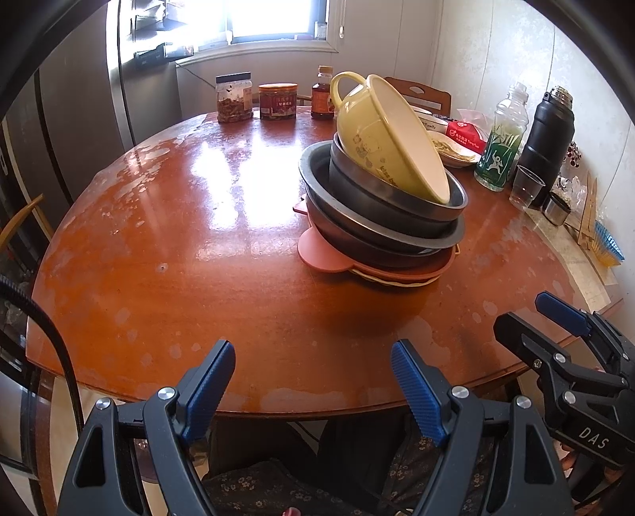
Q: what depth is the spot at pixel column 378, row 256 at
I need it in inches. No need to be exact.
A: About 6in
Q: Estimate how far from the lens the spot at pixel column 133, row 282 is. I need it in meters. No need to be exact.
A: About 0.18m
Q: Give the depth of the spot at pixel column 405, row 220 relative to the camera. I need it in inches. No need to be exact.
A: About 6in
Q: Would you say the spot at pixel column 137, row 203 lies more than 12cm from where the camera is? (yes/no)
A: Yes
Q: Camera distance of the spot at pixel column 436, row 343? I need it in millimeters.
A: About 165mm
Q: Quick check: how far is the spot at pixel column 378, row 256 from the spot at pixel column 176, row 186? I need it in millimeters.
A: About 302mm
